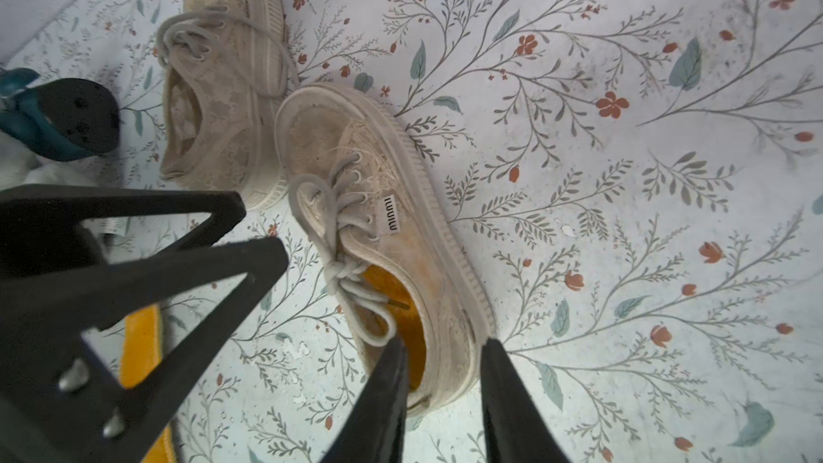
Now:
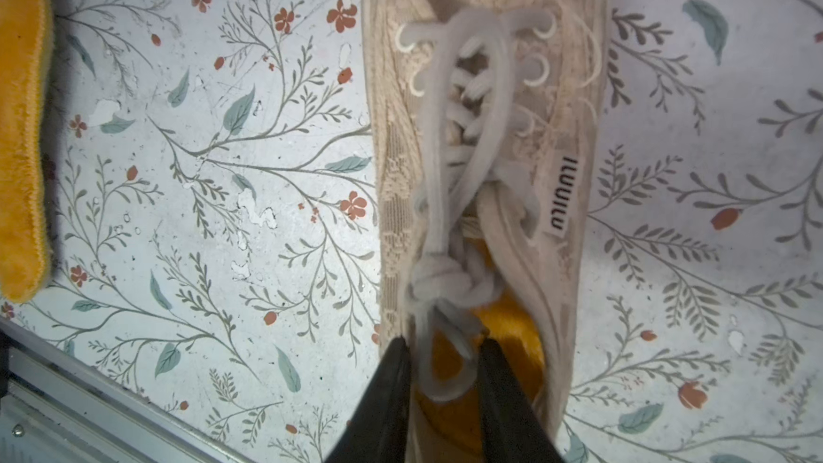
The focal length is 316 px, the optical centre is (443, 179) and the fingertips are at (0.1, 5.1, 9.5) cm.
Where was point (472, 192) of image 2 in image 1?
[332, 237]
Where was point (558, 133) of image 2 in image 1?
[378, 192]
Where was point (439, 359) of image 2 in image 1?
[367, 323]
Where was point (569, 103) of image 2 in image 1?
[378, 178]
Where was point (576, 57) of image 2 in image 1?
[374, 160]
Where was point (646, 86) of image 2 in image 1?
[441, 143]
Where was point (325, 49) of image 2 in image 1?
[297, 230]
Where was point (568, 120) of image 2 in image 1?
[379, 185]
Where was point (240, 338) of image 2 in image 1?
[316, 454]
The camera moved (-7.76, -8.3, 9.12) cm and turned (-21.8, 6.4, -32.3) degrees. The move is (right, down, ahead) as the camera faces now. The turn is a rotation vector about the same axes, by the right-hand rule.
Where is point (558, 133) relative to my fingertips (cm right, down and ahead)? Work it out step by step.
Match in image 1: (378, 192)
Lens distortion: small
With the camera's turn undone = (378, 192) rotated by (21.8, -6.4, 32.3) degrees = (374, 19)
Parallax in x = 374 - 558 = -184 px
Pixels from centre = 374 - 443 = -69 px
Depth = (focal length · move right - pixels from centre · move ahead) / parallax = (316 · (-7.76) - (-69) · 9.12) / (-184) = (-2452.16 - (-629.28)) / (-184) = -1822.88 / (-184) = 9.9 cm
Right of the camera = (x - centre x) · depth / focal length = (558 - 443) · 9.9 / 316 = 3.6 cm
Down from the camera = (y - centre y) · depth / focal length = (133 - 179) · 9.9 / 316 = -1.4 cm
Offset = (right, down, depth) - fingertips = (3.6, -1.4, 9.9) - (0.1, 5.1, 9.5) = (3.5, -6.5, 0.4) cm
Between the fingers? no
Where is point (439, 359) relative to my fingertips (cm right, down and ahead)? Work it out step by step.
Match in image 1: (367, 323)
Lens distortion: small
With the camera's turn undone = (367, 323) rotated by (21.8, -6.4, 32.3) degrees = (304, 133)
Parallax in y = 133 - 359 = -226 px
Pixels from centre = 133 - 179 = -46 px
Depth = (focal length · move down - pixels from centre · move ahead) / parallax = (316 · (-8.3) - (-46) · 9.12) / (-226) = (-2622.8 - (-419.52)) / (-226) = -2203.28 / (-226) = 9.7 cm
Right of the camera ≈ -0.1 cm
Down from the camera ≈ 5.2 cm
Offset = (right, down, depth) - fingertips = (-0.1, 5.2, 9.7) - (0.1, 5.1, 9.5) = (-0.2, 0.1, 0.2) cm
Between the fingers? yes
